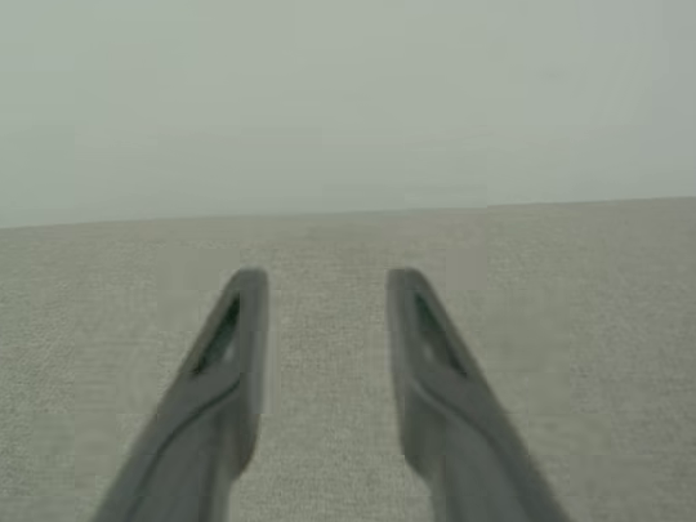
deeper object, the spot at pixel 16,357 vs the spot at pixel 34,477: The spot at pixel 16,357.
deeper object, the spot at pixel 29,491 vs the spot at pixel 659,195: The spot at pixel 659,195.
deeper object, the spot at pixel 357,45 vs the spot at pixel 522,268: The spot at pixel 357,45.
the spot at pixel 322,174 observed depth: 67.3 centimetres.
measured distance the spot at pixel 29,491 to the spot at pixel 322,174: 46.6 centimetres.
